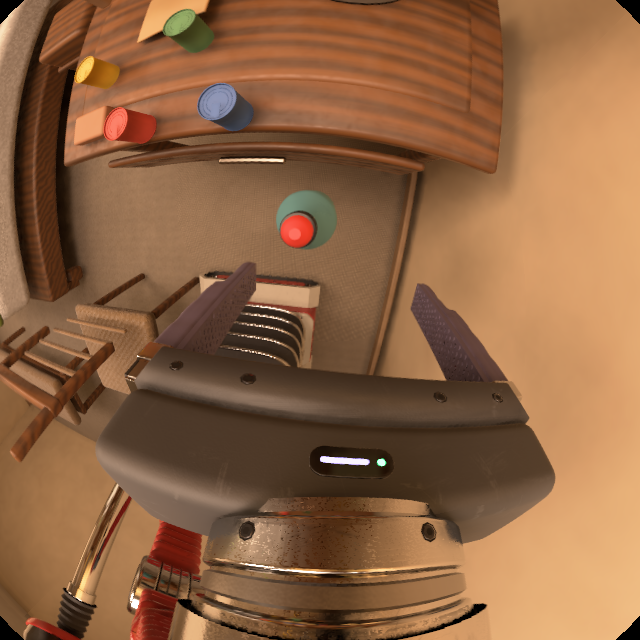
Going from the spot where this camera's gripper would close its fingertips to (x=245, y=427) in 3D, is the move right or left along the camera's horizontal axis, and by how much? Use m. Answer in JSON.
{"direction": "left", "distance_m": 0.031}

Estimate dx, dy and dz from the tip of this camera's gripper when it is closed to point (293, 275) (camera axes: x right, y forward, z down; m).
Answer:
(-0.148, 1.118, -0.200)

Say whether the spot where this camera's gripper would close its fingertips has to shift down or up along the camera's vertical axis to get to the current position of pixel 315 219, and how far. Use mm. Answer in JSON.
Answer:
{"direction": "up", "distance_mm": 74}

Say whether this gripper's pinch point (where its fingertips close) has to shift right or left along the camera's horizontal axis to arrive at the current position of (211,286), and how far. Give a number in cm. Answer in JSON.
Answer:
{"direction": "left", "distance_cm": 7.9}

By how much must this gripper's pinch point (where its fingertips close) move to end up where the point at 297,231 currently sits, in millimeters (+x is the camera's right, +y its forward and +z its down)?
(-31, 0, -45)

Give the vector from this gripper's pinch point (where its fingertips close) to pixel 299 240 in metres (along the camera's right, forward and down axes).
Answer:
(-0.030, 0.006, -0.039)

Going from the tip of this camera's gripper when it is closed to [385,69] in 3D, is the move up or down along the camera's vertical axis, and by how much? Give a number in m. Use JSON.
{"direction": "up", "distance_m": 0.388}

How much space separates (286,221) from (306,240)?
0.024 meters

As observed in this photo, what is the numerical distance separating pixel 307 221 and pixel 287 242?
0.082 ft

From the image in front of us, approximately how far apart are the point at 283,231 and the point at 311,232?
2.4cm

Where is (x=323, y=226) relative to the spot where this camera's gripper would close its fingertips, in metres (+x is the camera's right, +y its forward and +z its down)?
(-0.009, 0.062, -0.073)

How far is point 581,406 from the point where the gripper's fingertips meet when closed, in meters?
0.398

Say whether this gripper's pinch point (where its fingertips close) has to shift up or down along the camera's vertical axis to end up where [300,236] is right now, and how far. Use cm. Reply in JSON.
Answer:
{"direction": "up", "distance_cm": 4.1}

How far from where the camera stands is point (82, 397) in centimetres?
203.1

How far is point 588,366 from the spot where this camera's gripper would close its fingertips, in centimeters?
38.6

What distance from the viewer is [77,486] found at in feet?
6.048

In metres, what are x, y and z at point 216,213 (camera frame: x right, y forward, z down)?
(-0.521, 1.178, -0.536)

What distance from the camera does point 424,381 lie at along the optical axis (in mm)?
80

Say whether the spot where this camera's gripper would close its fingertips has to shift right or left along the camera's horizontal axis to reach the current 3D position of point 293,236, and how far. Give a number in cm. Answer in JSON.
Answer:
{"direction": "left", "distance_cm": 3.5}

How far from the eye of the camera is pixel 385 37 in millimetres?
249
